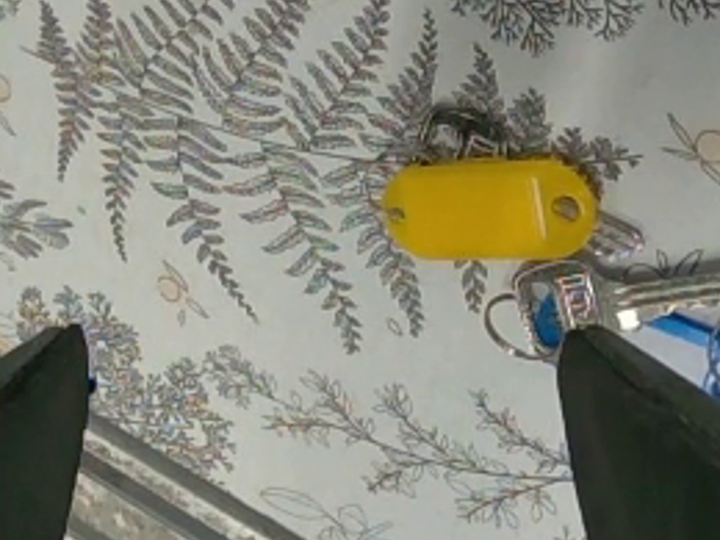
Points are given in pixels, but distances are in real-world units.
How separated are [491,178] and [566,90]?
0.024 meters

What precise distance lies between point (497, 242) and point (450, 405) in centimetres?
5.0

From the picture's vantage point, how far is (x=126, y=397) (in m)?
0.319

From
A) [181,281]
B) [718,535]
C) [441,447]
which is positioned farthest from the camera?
[181,281]

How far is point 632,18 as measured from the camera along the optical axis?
8.13 inches

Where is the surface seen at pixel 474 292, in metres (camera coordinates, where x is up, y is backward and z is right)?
(-0.005, -0.248, 0.026)

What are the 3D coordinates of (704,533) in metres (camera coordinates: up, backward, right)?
(-0.023, -0.097, 0.030)

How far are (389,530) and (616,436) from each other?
173 millimetres

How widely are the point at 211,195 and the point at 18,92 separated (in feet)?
0.216

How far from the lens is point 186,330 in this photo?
296 mm

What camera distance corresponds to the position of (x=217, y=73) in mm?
258

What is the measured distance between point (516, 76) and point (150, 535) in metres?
0.194

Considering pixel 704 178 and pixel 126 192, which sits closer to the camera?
pixel 704 178

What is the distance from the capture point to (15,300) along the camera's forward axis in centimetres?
32.6

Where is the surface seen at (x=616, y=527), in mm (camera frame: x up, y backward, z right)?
(-29, -126, 29)

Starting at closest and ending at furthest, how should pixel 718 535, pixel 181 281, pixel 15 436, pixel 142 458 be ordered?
1. pixel 718 535
2. pixel 15 436
3. pixel 181 281
4. pixel 142 458

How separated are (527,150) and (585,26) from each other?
1.16 inches

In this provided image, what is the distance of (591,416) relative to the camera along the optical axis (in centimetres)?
13.7

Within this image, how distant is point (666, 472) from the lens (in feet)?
0.352

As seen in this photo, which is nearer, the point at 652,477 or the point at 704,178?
the point at 652,477

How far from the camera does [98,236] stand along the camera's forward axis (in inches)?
11.74

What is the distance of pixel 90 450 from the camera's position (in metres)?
0.336

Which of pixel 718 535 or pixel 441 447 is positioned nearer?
pixel 718 535
